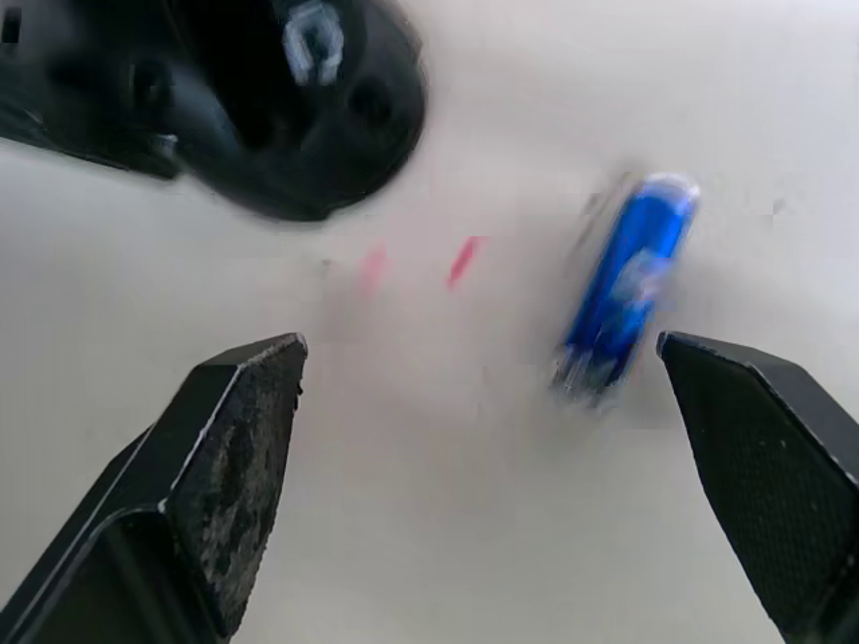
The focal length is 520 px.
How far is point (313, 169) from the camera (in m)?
0.11
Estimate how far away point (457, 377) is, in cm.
11.2
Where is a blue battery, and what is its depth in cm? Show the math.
Location: (654, 218)
Opposite edges: (578, 396), (673, 175)
Size in pixels = √((673 − 578)² + (396 − 175)²) = 241 px
Actual size ≈ 5.4 cm
Depth = focal length × actual size ÷ size in pixels = 520 × 5.4 ÷ 241 = 11.7 cm
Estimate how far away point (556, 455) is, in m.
0.10
